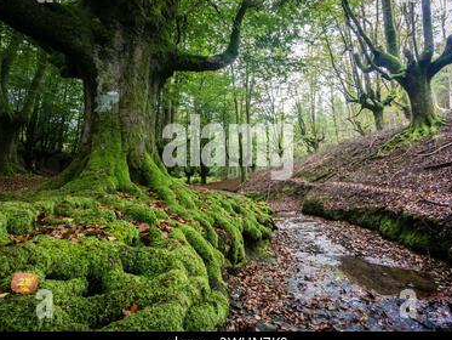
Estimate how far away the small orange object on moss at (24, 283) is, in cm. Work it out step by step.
Opposite edges: (10, 283), (38, 283)
Real span ~ 24.2 cm
Span in pixels = 38 - 10 = 28 px
Focal length ~ 290 px
Depth = focal length * real span / span in pixels = 290 * 24.2 / 28 = 250.6 cm
